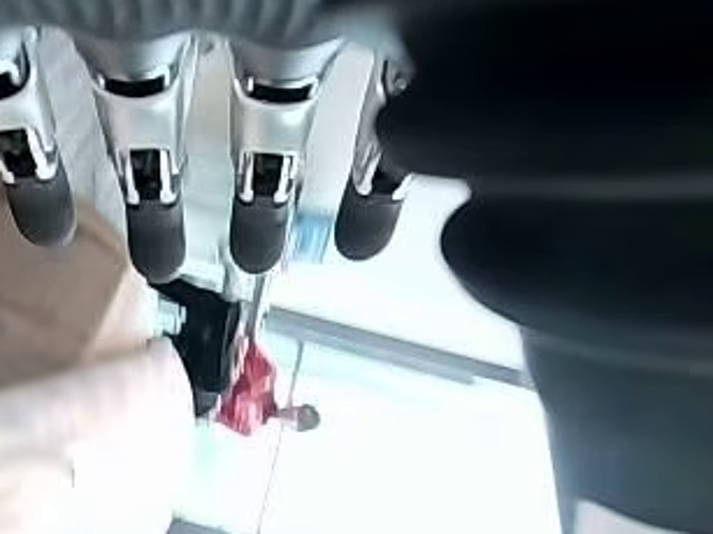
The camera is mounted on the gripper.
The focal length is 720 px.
> Which is nearest the camera out of the spot at (558, 275) and the spot at (147, 372)? Tell me briefly.
The nearer one is the spot at (558, 275).
> Which is nearest the camera out of the spot at (145, 15) and the spot at (121, 337)? Tell me briefly.
The nearer one is the spot at (145, 15).
> what depth is the spot at (544, 284) at
Tell me briefly.
Somewhere near 2.6 in.
> How far is the spot at (677, 493) from me, looking through this camera? Tell me briefly.
About 2.8 in.
> Work out how far the spot at (707, 530) is from the camera's viewpoint. Tell me briefly.
Roughly 2.8 in.
> How far from the spot at (121, 337) is the spot at (145, 15)? Tell me briefly.
27.0 in
